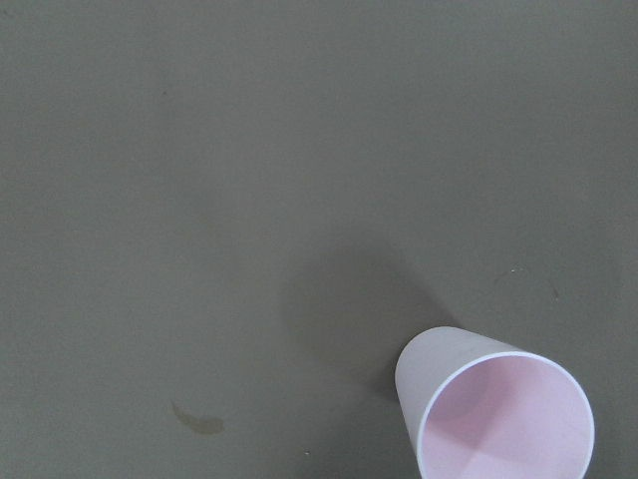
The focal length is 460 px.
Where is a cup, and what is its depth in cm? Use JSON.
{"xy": [492, 409], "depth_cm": 26.5}
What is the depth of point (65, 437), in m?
0.26
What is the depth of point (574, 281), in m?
0.28
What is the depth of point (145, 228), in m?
0.26
